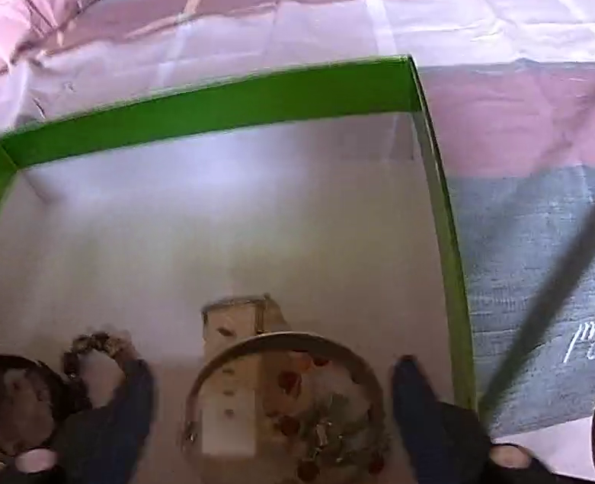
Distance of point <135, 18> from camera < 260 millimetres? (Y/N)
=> N
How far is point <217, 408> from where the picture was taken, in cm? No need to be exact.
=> 15 centimetres
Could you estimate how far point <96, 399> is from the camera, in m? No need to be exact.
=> 0.22 metres
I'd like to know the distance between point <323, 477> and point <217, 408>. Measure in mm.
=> 42 millimetres
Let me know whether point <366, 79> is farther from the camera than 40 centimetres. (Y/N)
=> N
